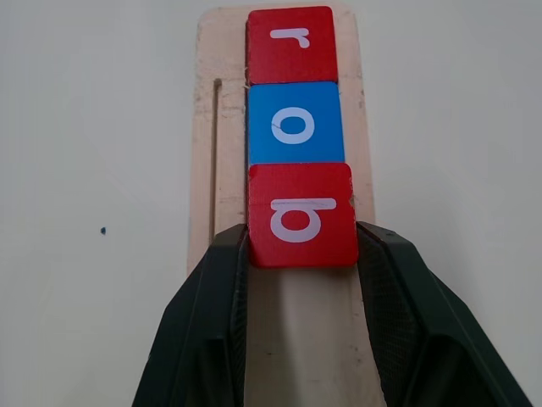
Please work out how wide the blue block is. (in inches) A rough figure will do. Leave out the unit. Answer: 1
